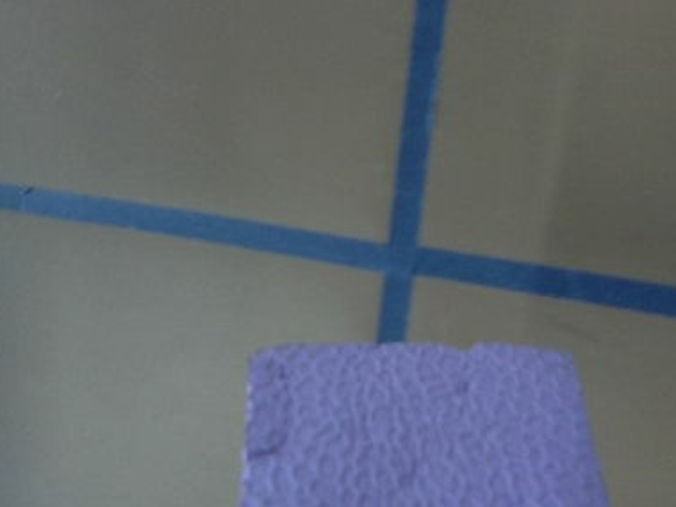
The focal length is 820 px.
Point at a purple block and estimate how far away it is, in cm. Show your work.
Pixel: (421, 473)
Endpoints: (241, 497), (605, 497)
Size in pixels = 605 - 241 = 364 px
Physical size: about 5.5 cm
Depth = focal length * physical size / size in pixels = 820 * 5.5 / 364 = 12.4 cm
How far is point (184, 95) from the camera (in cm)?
28.7
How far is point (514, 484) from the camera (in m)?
0.124
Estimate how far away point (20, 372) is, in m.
0.323
